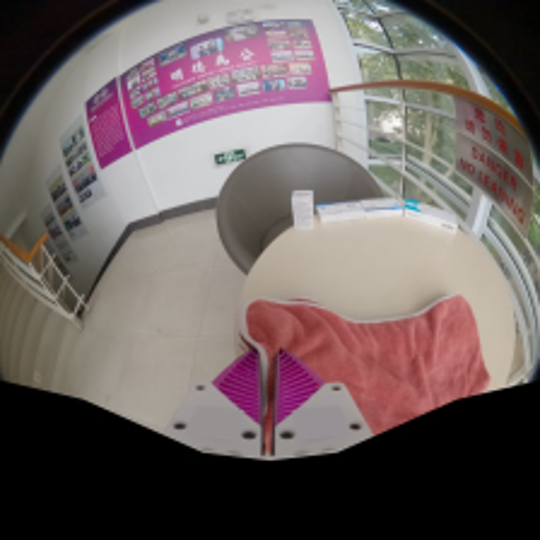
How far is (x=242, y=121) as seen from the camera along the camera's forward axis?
174.3cm

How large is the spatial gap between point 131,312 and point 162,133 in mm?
1869

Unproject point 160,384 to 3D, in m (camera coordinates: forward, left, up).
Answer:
(0.972, 0.644, -0.675)

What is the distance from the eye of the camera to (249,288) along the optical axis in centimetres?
36.1

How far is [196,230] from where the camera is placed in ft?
6.973

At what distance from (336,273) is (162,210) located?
2.677m

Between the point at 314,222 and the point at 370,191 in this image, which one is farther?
the point at 370,191

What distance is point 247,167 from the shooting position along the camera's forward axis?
958 mm

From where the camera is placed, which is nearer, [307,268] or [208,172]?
[307,268]

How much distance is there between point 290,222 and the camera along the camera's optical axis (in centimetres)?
102.4

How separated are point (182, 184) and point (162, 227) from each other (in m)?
0.597

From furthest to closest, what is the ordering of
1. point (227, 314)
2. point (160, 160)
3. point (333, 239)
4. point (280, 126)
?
point (160, 160), point (280, 126), point (227, 314), point (333, 239)

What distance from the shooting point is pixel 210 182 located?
7.289ft

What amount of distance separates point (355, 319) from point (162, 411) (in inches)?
46.15

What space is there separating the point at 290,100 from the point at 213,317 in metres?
2.068

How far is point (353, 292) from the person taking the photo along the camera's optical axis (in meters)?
0.312

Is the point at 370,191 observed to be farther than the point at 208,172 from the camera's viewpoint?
No

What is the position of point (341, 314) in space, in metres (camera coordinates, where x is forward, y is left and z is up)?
(0.288, -0.102, -0.065)

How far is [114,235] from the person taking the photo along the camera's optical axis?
2.559 metres

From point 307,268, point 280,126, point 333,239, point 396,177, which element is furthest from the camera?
point 396,177

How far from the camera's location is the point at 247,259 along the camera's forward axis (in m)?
0.826

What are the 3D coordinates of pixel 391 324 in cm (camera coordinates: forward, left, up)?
(24.5, -16.4, -7.4)

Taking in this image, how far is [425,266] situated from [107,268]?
2.852 metres
